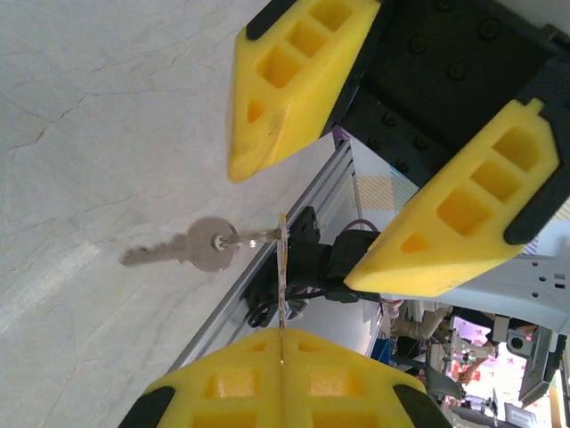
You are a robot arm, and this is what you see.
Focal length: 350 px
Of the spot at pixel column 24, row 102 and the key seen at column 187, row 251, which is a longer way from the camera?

the key seen at column 187, row 251

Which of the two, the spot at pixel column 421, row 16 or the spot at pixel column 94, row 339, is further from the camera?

the spot at pixel column 94, row 339

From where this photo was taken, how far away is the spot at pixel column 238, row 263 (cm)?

approx. 42 centimeters

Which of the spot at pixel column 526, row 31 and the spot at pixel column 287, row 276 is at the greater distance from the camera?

the spot at pixel column 287, row 276

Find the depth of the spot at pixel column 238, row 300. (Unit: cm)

approx. 43 centimeters

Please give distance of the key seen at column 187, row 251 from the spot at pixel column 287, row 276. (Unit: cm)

approx. 17 centimeters

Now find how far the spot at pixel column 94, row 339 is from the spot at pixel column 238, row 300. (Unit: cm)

approx. 18 centimeters

